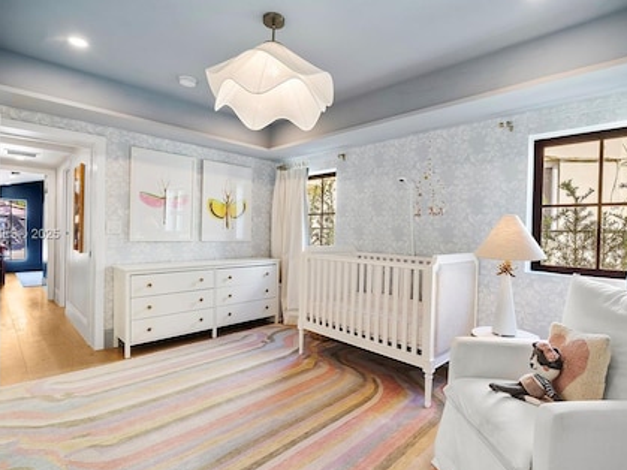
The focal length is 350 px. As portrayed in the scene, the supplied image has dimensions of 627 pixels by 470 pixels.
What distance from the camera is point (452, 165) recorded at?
2.88m

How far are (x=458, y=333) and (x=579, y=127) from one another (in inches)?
64.4

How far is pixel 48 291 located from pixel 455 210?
19.5 feet

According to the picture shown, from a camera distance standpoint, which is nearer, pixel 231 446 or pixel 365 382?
pixel 231 446

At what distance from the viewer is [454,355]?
1.62m

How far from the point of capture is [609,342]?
4.00 feet

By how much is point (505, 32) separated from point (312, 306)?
2.42m

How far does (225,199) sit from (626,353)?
3745 millimetres

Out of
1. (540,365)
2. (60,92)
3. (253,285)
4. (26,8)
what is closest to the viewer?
(540,365)

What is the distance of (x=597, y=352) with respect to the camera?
1204 millimetres

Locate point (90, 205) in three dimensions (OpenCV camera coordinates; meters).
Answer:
(-2.00, -0.27, 3.47)

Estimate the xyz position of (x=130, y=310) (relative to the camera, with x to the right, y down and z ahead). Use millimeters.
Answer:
(-1532, 650, 3225)

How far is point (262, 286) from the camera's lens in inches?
161

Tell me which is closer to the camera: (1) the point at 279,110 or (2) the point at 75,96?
(1) the point at 279,110

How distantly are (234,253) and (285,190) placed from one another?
0.96 m

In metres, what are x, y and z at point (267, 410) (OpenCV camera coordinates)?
(-0.26, 1.06, 2.19)

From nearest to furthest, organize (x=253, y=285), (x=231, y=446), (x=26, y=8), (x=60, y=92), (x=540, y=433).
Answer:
(x=540, y=433), (x=231, y=446), (x=26, y=8), (x=60, y=92), (x=253, y=285)

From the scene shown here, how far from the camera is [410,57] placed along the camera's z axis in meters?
2.44

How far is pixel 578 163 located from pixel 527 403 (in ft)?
6.12

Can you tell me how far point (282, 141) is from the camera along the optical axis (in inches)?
154

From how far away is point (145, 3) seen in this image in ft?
6.71

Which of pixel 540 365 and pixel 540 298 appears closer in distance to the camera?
pixel 540 365

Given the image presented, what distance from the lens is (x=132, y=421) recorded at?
213 cm
